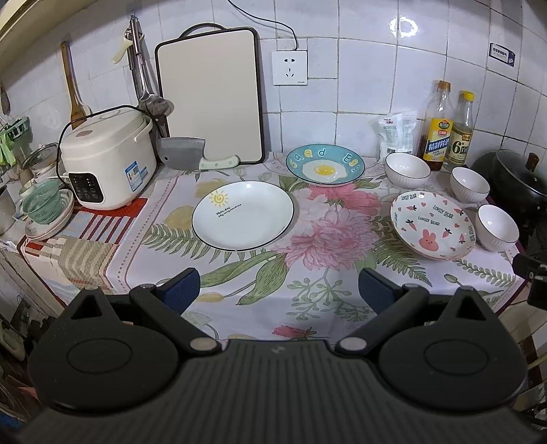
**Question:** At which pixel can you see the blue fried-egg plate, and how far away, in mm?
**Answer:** <324, 164>, 677 millimeters

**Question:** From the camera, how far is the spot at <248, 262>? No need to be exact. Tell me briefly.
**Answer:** About 474 millimeters.

